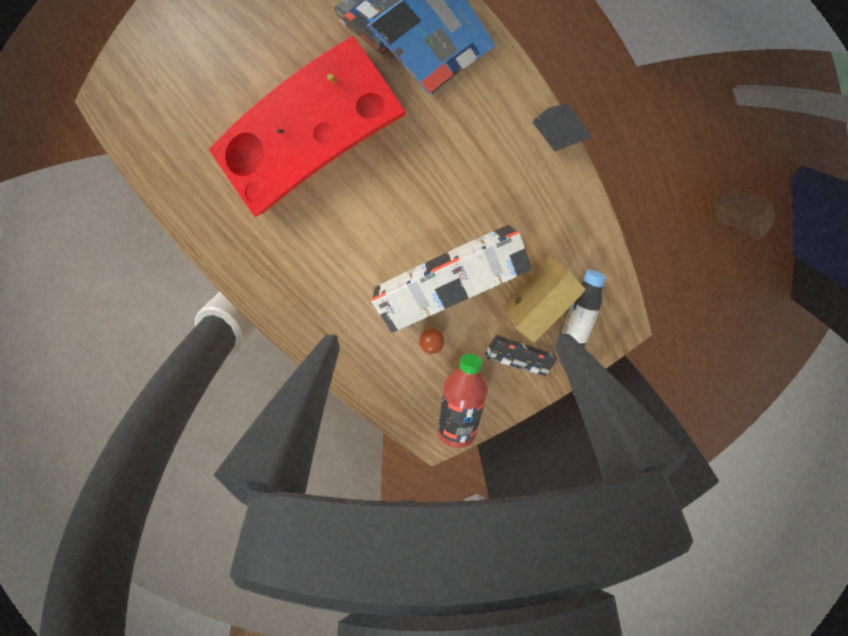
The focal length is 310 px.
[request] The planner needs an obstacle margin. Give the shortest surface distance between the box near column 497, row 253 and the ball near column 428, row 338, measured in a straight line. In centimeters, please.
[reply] 3.4
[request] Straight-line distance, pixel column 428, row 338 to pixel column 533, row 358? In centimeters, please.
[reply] 16.9
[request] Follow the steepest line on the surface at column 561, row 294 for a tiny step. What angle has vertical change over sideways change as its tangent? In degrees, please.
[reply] 1
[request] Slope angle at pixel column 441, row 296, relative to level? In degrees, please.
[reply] 0
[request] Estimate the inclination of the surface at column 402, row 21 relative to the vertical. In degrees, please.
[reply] 58
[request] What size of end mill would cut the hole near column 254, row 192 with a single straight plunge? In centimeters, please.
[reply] 2.5
